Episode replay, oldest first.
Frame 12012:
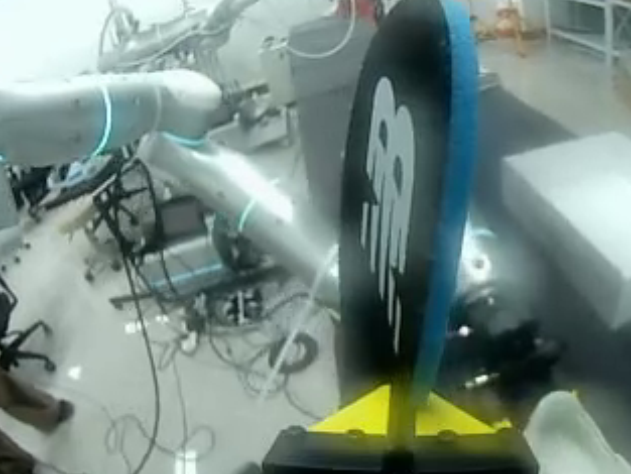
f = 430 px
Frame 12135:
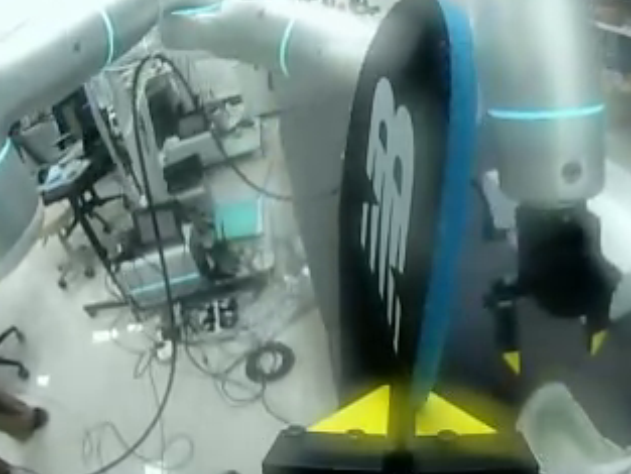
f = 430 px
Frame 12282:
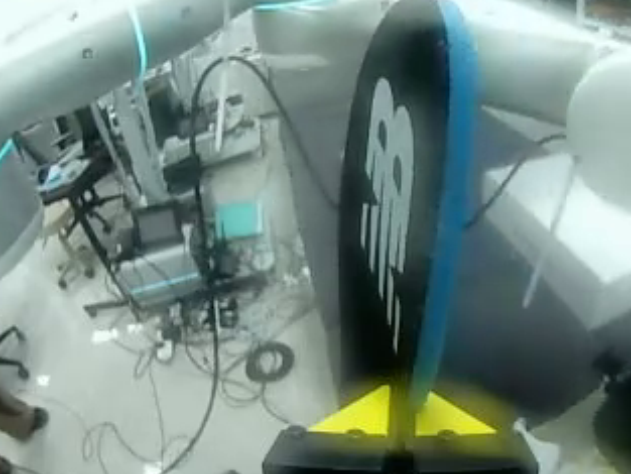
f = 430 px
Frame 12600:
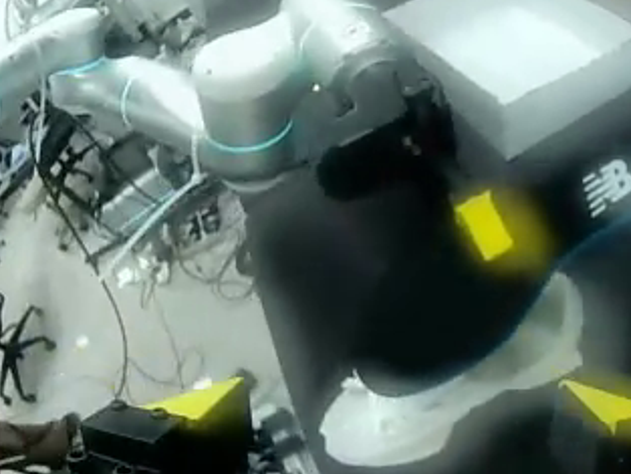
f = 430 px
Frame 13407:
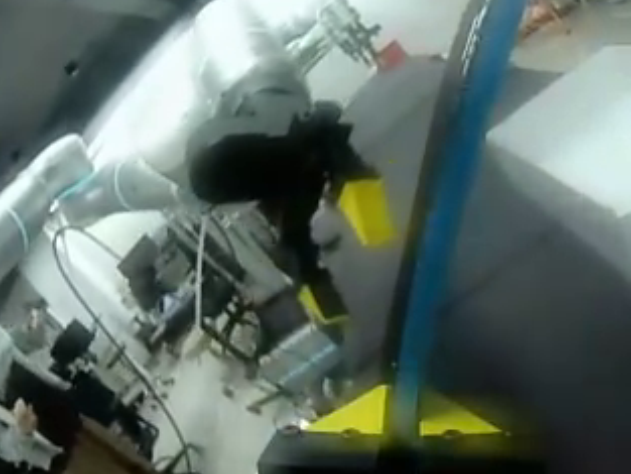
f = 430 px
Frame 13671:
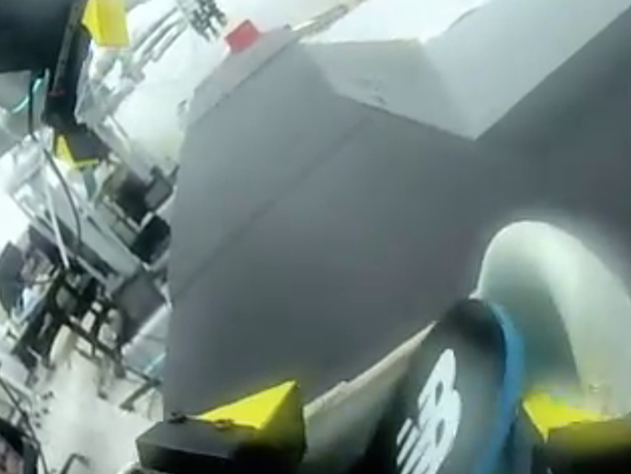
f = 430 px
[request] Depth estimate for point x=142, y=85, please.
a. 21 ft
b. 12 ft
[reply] b. 12 ft
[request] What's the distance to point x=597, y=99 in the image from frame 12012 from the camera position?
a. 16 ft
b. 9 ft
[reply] b. 9 ft
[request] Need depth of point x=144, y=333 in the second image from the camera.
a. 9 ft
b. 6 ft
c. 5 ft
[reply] b. 6 ft
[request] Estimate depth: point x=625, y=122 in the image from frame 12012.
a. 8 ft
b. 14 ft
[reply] a. 8 ft
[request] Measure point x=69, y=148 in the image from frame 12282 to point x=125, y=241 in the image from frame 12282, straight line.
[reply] 3 ft
